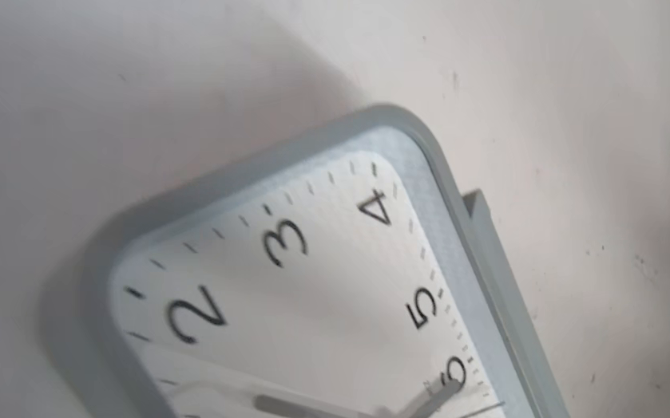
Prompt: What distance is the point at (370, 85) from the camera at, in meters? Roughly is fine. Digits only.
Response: 0.20

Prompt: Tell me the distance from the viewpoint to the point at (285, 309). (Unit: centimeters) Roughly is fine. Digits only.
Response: 13

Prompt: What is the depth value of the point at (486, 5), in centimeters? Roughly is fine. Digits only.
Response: 26

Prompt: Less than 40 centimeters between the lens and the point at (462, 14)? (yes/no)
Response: yes

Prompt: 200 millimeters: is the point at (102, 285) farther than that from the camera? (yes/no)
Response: no

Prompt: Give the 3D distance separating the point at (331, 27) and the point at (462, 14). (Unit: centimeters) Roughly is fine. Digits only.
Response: 7

